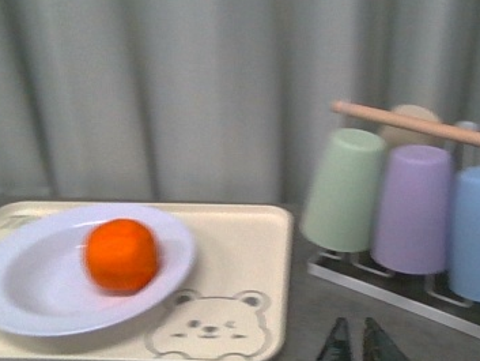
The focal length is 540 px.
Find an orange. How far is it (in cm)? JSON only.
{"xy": [121, 254], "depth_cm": 52.7}
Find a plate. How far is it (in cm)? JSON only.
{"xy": [33, 290], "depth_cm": 57.6}
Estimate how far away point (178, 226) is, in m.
0.629
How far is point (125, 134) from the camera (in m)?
0.694
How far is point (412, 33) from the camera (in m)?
0.650
